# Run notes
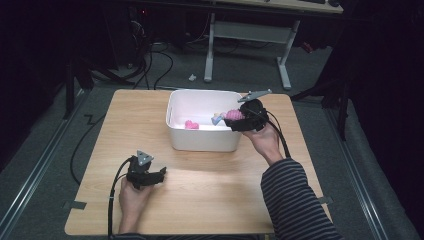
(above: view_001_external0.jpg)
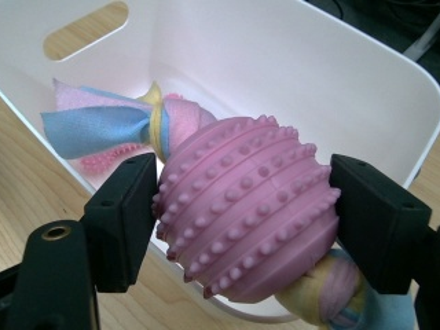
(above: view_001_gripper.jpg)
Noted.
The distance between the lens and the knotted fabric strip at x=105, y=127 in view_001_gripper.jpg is 0.089 metres.
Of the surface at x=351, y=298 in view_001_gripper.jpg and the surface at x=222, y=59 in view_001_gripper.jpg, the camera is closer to the surface at x=351, y=298 in view_001_gripper.jpg.
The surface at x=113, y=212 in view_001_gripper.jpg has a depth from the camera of 0.067 metres.
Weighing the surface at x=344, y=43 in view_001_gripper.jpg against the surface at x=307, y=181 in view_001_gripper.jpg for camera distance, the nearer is the surface at x=307, y=181 in view_001_gripper.jpg.
